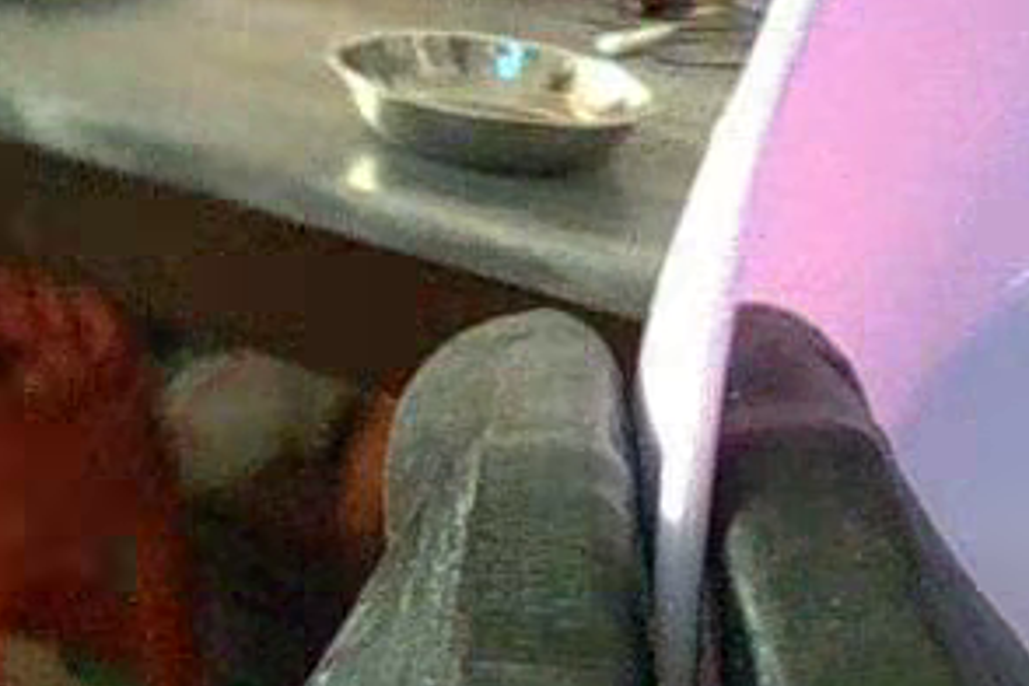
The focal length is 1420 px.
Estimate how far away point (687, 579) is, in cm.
7.0
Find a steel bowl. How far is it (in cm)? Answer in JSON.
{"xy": [502, 120], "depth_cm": 58.0}
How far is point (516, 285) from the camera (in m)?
0.53
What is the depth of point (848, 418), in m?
0.08
